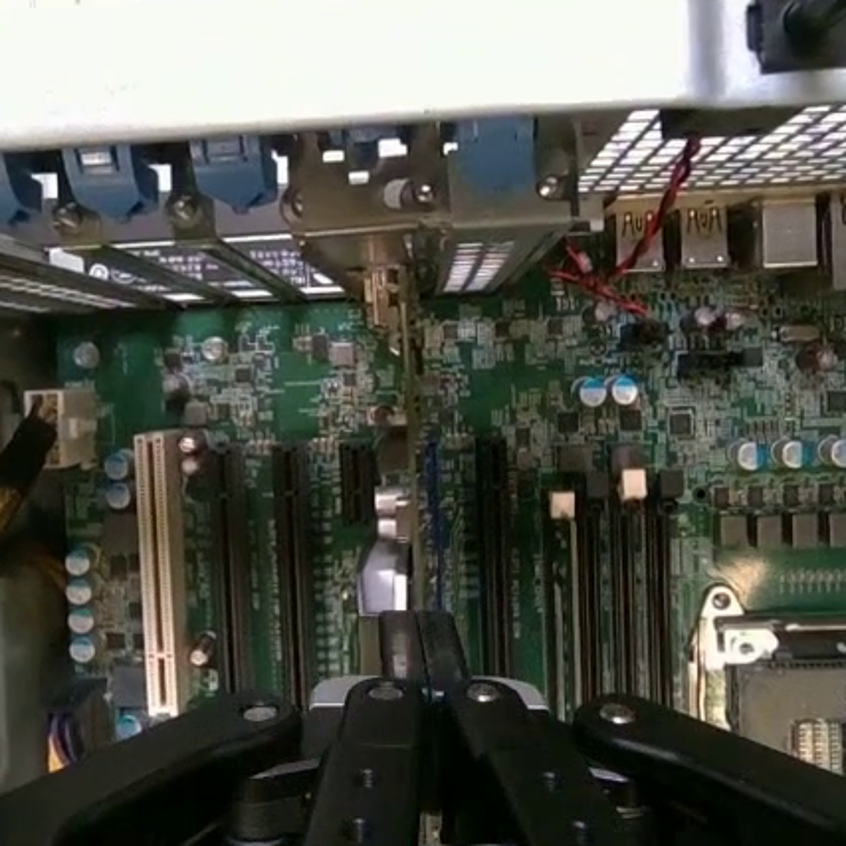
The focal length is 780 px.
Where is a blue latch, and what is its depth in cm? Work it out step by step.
Pixel: (113, 181)
Edges: (68, 186), (157, 179)
Size in pixels = √((157 - 68)² + (186 - 179)²) = 89 px
Physical size ≈ 1.4 cm
Depth = focal length × physical size / size in pixels = 780 × 1.4 / 89 = 12.3 cm
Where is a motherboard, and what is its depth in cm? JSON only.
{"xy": [708, 506], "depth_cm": 23.3}
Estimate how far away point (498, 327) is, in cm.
23.7
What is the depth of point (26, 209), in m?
0.127
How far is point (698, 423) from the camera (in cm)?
23.3
